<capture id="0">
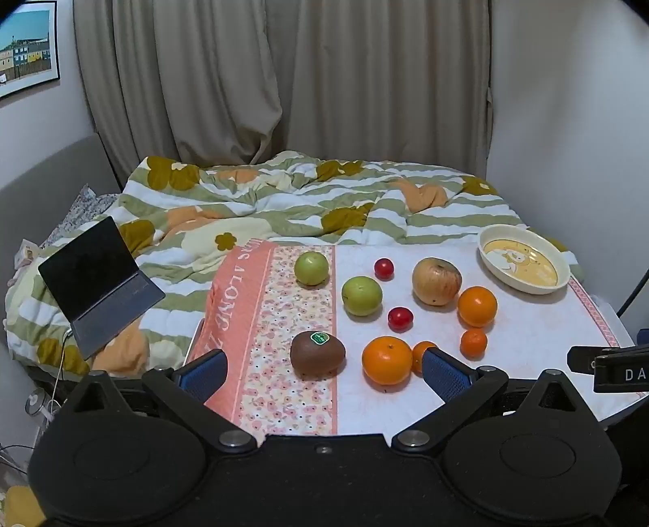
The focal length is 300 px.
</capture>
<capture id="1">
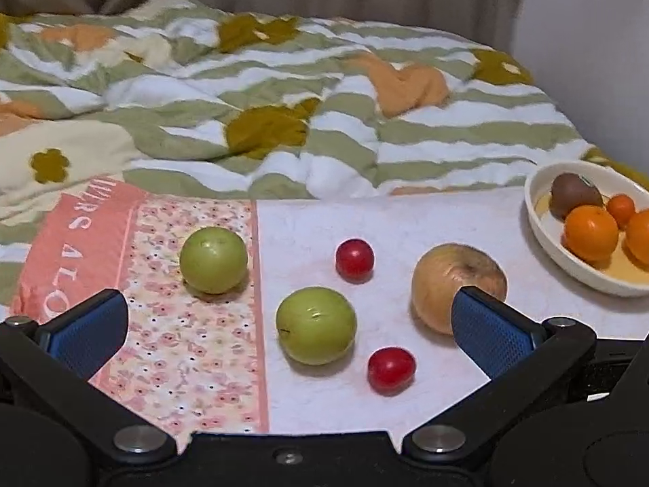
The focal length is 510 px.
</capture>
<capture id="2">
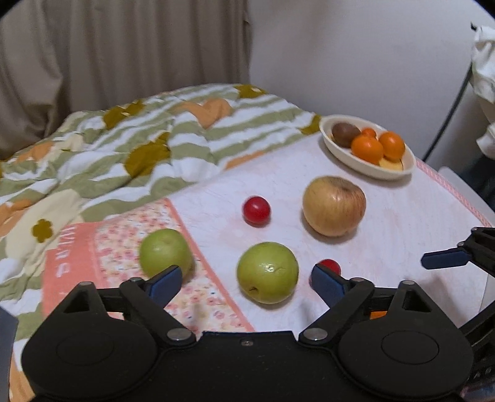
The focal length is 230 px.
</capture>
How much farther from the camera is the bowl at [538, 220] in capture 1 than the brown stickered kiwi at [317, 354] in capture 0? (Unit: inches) 4.1 in
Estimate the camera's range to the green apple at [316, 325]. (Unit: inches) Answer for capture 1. approx. 12.5 in
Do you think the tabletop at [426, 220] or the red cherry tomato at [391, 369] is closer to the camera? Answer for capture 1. the red cherry tomato
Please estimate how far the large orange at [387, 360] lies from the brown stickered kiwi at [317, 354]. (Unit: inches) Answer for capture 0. approx. 3.0 in
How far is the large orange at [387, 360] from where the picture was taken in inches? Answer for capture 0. approx. 12.2 in
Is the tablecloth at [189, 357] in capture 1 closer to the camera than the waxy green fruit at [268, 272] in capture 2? no
